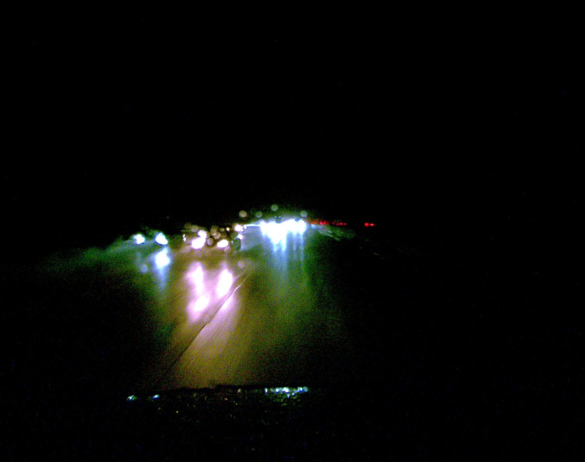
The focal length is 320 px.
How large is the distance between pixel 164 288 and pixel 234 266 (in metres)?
3.79

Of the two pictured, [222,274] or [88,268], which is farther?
[88,268]

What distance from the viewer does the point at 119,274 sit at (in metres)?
11.0

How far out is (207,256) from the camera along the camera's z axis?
14294mm

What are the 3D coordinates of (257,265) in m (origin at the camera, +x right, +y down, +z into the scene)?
(-1.38, 1.33, 12.36)

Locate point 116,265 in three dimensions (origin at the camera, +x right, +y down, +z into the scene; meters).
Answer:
(-7.48, 1.46, 13.60)

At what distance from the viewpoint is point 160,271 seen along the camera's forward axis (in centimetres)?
1136

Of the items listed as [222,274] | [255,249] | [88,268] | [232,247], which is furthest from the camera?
[255,249]

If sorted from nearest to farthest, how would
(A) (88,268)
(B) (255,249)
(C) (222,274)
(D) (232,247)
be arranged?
(C) (222,274) → (A) (88,268) → (D) (232,247) → (B) (255,249)

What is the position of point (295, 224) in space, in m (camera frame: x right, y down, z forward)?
(0.48, -1.57, 73.40)

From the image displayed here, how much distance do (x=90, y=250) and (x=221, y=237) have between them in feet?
43.2

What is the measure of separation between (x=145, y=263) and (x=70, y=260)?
5.46 m

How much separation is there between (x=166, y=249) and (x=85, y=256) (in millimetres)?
4618

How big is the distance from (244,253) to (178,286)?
8025 mm

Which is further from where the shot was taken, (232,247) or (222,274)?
(232,247)

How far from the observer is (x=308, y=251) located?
16.6 meters

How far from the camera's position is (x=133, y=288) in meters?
8.63

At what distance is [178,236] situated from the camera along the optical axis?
907 inches

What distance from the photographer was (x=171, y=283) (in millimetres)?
8972

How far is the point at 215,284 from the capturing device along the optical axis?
8730 mm

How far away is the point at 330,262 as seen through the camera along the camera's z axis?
12164mm

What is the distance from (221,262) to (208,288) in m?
5.78
